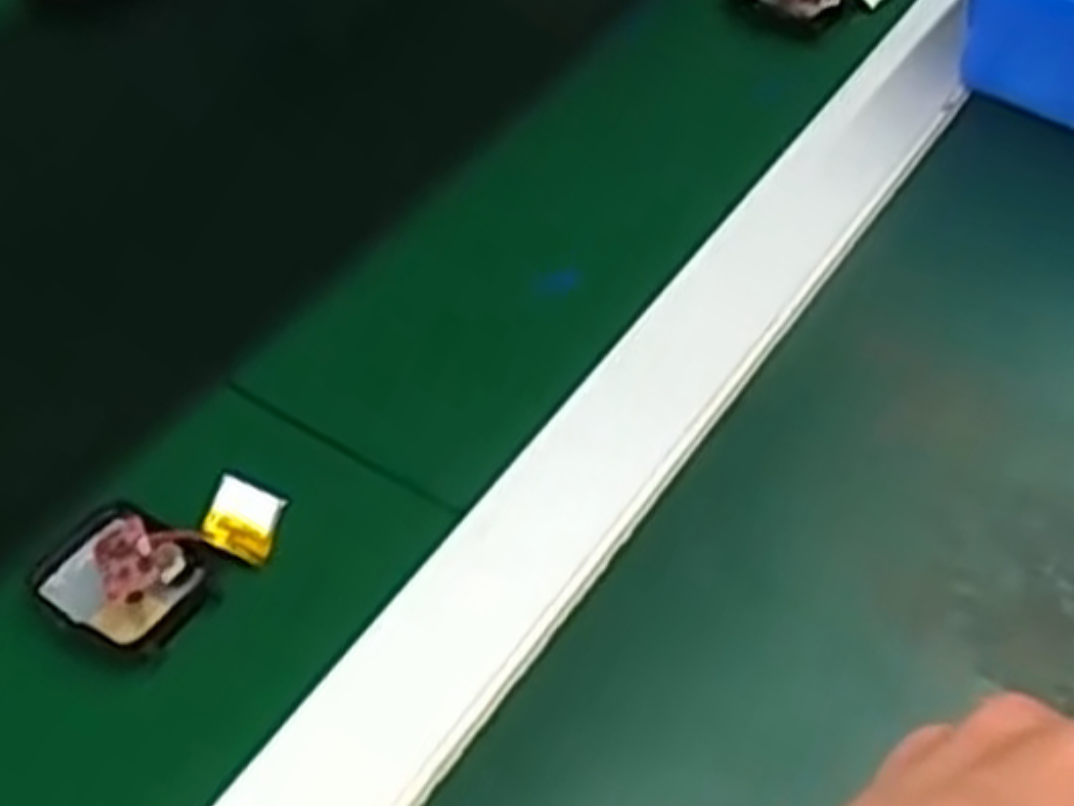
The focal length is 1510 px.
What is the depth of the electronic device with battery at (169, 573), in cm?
41.5
